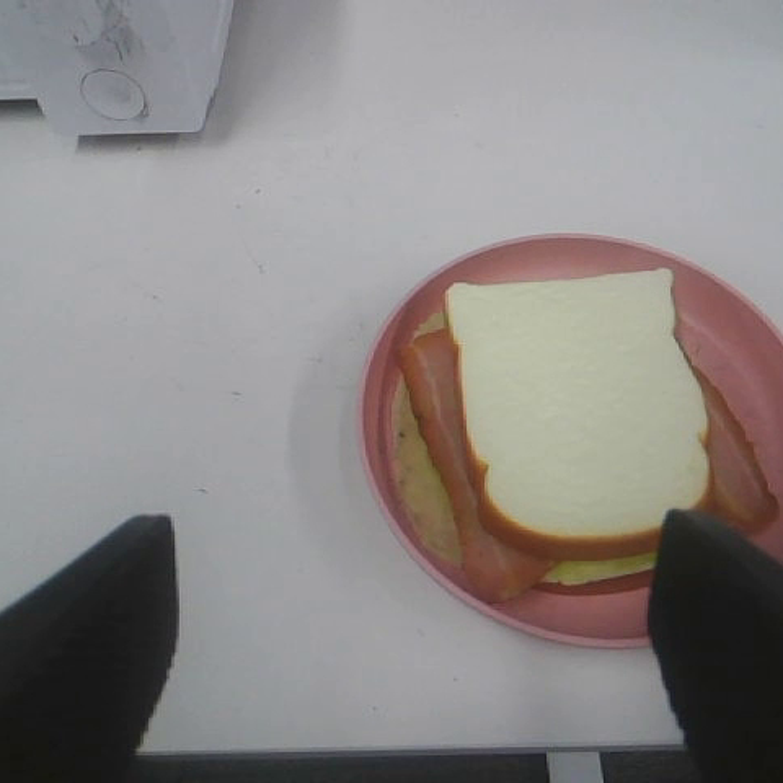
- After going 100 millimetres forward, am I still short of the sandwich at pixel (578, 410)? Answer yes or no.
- Yes
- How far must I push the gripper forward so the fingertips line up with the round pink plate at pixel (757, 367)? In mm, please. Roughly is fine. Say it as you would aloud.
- Two hundred sixty-three millimetres
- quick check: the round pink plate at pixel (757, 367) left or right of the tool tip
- Right
